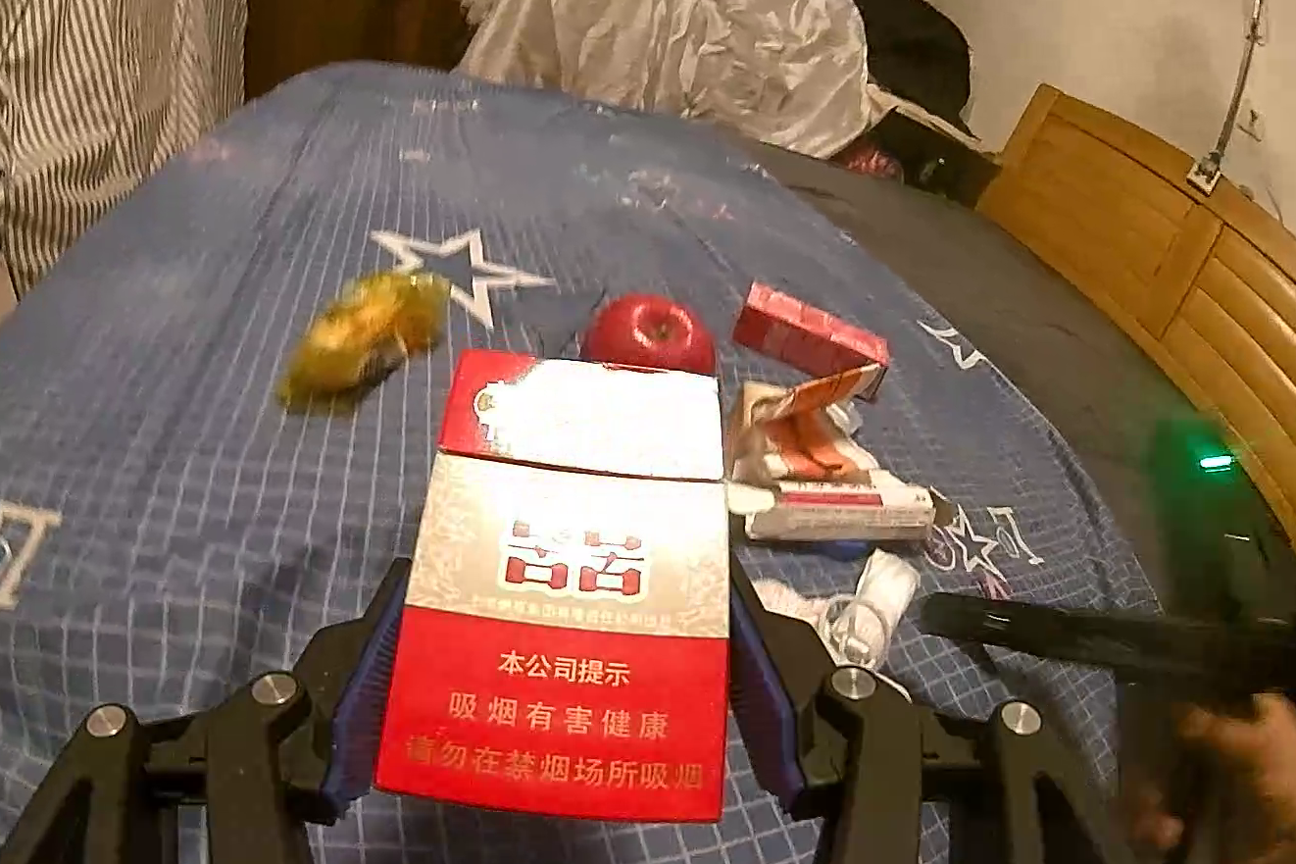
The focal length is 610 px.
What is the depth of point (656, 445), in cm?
11.6
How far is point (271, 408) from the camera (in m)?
0.28
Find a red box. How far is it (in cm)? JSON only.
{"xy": [811, 334], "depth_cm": 43.8}
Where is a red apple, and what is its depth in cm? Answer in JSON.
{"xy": [649, 334], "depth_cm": 32.5}
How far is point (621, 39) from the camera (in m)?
1.30
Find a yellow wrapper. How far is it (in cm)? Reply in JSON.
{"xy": [360, 346], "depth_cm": 28.7}
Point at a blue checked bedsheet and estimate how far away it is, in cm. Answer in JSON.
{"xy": [169, 415], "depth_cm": 25.5}
